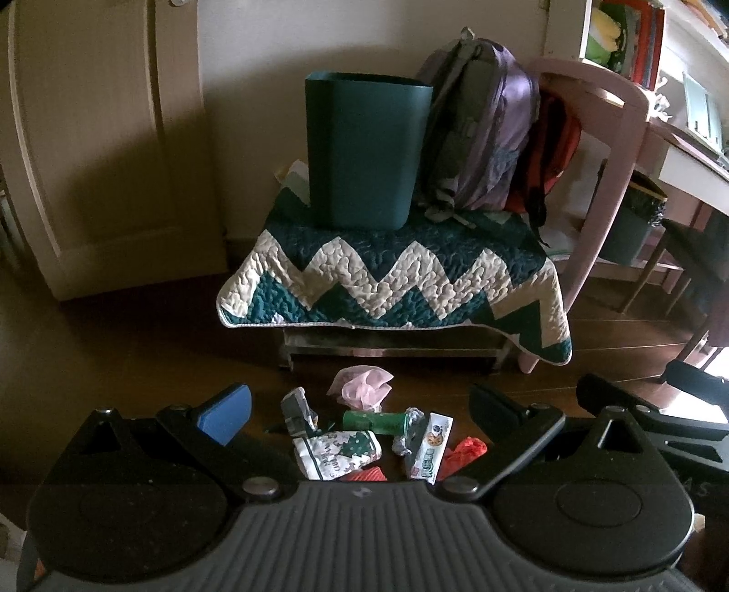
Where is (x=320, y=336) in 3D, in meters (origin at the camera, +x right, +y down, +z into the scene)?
(-0.097, 0.079, 0.775)

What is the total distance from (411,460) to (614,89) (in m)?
0.85

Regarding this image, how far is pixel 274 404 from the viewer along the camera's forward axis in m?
0.77

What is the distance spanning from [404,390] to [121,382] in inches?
30.83

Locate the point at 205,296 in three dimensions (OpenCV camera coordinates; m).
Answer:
(-0.515, -0.018, 1.036)

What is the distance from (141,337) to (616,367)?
5.049 ft

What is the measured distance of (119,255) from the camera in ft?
3.06

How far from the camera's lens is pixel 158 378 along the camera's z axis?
31.01 inches

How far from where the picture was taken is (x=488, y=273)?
61.5 cm

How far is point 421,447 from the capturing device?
2.121ft

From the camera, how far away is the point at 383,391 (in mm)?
739

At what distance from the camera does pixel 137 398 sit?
733mm

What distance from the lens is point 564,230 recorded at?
933 millimetres

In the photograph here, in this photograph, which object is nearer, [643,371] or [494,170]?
[494,170]

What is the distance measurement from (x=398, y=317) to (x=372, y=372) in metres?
0.14

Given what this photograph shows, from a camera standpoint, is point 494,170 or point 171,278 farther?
point 171,278

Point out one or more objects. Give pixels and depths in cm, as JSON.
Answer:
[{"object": "white-and-green wrapper", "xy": [335, 456], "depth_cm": 62.7}, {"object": "dark green bin", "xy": [365, 151], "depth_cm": 52.1}, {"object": "red scrap", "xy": [464, 450], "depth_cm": 67.0}, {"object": "green tube", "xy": [371, 420], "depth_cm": 69.0}, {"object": "white snack packet", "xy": [430, 446], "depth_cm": 64.7}, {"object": "pink crumpled wad", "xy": [361, 386], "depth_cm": 71.6}]

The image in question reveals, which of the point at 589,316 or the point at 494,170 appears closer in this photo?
the point at 494,170
